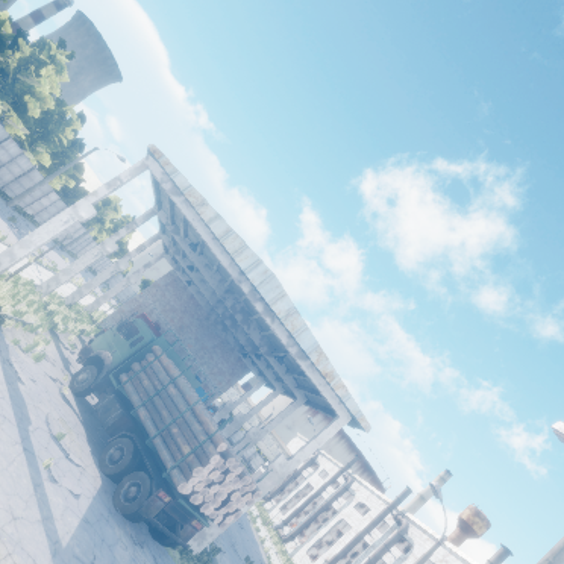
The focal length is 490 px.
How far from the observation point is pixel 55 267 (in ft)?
120

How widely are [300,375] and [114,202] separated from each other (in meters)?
57.1

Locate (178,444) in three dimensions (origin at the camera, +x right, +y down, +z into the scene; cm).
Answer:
(-314, 486, 1424)

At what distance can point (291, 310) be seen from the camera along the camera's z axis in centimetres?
1941

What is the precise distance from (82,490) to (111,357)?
22.4 feet

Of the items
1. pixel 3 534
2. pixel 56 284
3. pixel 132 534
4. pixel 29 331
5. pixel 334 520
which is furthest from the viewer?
pixel 334 520

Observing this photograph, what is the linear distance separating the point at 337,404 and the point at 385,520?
31.9 m

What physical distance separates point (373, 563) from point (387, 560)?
5.09 ft

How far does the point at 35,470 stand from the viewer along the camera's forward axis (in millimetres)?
10710

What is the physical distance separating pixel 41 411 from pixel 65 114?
130 ft

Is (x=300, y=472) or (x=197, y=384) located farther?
(x=300, y=472)

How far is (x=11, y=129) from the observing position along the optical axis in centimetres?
4090

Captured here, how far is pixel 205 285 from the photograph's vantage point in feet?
105

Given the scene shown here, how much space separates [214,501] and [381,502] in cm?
3931

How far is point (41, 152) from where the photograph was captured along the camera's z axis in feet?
142

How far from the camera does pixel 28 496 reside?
9.60m

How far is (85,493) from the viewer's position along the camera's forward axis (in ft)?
41.0

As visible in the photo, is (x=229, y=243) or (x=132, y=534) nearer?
(x=132, y=534)

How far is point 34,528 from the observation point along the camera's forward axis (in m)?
8.99

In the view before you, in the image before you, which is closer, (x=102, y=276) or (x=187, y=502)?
(x=187, y=502)

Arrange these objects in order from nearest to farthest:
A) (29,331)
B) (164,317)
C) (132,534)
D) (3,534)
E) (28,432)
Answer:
1. (3,534)
2. (28,432)
3. (132,534)
4. (29,331)
5. (164,317)

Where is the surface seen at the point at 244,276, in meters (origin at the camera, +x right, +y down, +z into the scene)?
(-1.58, -0.20, 19.59)

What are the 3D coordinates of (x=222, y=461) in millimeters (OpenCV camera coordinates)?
(-1793, 5234, 13999)
